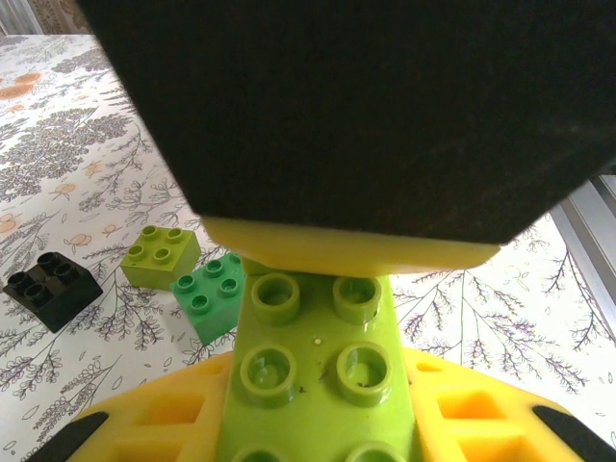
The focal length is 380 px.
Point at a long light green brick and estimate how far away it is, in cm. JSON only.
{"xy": [308, 366], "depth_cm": 6.6}
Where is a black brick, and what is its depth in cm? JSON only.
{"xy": [50, 286], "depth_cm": 19.5}
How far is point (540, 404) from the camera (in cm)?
6.4
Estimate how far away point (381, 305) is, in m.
0.076
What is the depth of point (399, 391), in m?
0.063
